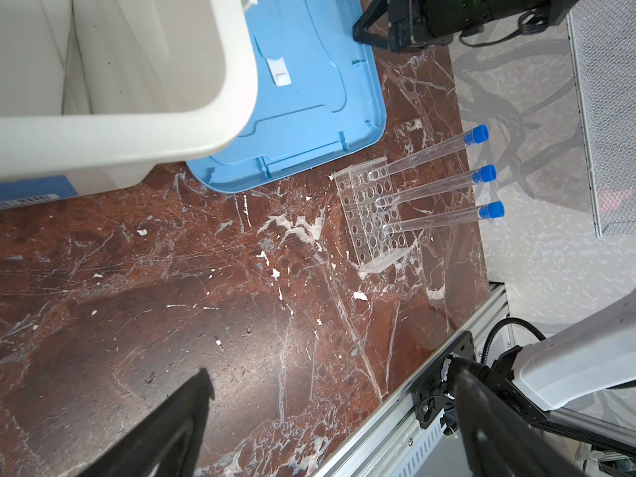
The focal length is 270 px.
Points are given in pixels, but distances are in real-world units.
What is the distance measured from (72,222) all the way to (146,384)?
13.1 centimetres

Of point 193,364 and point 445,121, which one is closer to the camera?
point 193,364

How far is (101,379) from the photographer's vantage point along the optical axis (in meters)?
0.211

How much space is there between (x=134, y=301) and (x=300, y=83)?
27.0 centimetres

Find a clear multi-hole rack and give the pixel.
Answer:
(367,219)

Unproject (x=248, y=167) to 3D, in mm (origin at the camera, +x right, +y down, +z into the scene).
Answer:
(-72, -69, 284)

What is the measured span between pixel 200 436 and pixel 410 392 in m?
0.409

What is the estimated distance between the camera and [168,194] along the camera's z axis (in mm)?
244

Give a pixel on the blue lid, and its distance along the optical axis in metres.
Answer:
[302, 104], 0.319 metres

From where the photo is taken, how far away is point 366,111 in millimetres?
363

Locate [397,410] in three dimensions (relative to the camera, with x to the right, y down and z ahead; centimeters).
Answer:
(12.1, 24.2, 39.8)

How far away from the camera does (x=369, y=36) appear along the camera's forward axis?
313 millimetres

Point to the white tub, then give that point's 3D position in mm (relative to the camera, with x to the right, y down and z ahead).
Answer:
(95, 132), at (-64, -29, 80)

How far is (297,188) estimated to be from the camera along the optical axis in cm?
32.2

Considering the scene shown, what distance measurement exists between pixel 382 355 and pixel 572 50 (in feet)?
1.736

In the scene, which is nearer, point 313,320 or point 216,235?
point 216,235

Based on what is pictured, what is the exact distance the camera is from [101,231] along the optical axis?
0.712ft

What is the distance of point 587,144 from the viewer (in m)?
0.400

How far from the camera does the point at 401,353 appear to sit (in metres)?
0.413

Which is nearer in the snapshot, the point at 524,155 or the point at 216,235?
the point at 216,235
